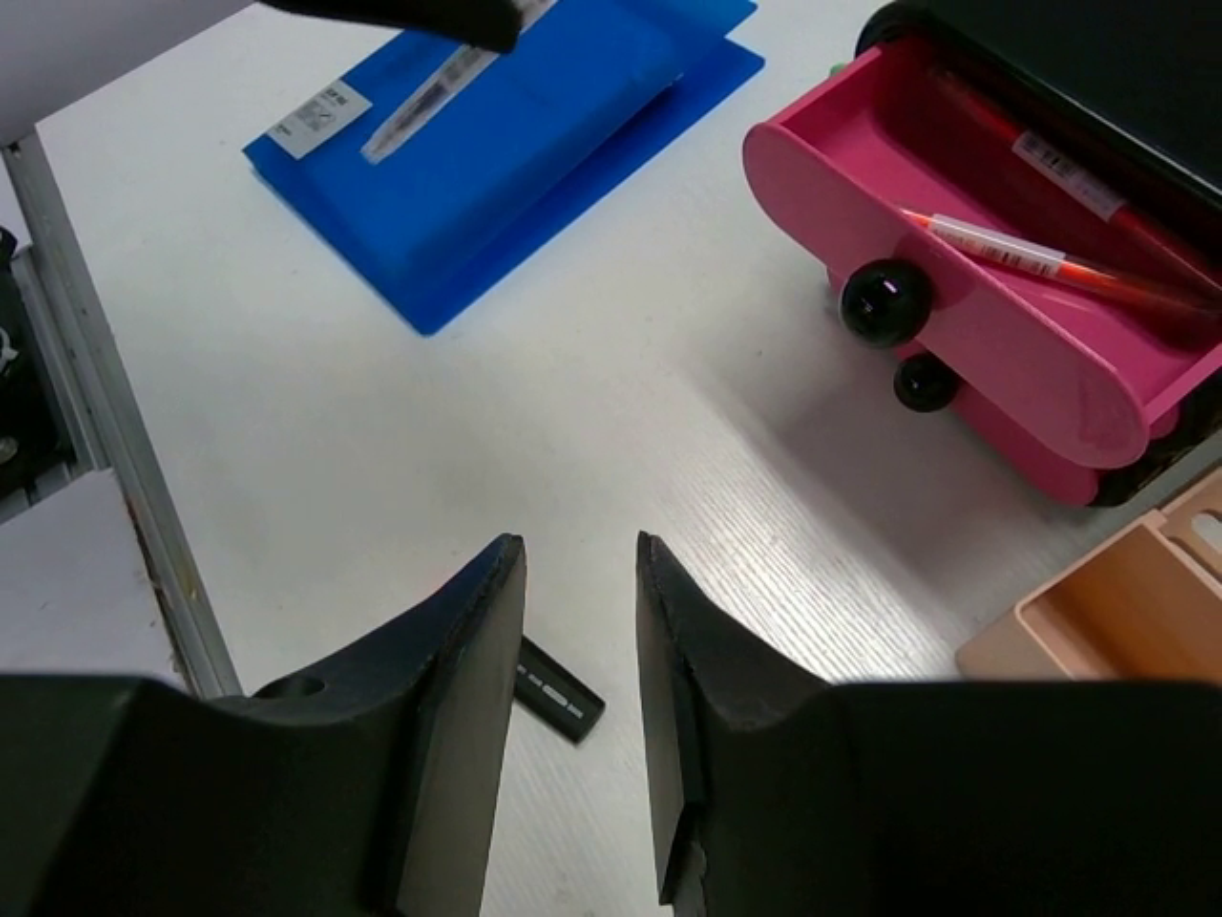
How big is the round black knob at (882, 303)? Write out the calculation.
Physical size ≈ 2.9 cm
Endpoints: (841, 303), (930, 303)
Apparent size = 930 - 841 = 89 px
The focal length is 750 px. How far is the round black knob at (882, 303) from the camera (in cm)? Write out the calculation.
Depth = focal length × physical size / apparent size = 750 × 2.9 / 89 = 24.4 cm
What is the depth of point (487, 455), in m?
0.43
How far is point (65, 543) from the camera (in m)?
0.45
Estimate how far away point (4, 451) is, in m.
0.48
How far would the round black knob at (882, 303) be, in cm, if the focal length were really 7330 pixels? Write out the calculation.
Depth = focal length × physical size / apparent size = 7330 × 2.9 / 89 = 238.8 cm
